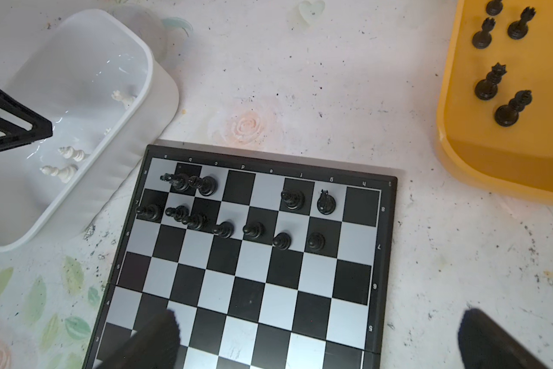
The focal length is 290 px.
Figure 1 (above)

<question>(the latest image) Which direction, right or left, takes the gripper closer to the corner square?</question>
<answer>right</answer>
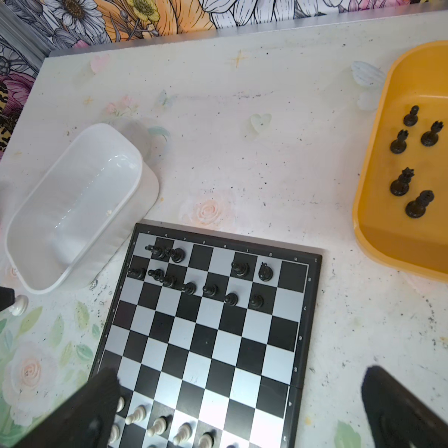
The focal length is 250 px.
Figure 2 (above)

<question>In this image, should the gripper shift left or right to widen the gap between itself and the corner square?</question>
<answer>left</answer>
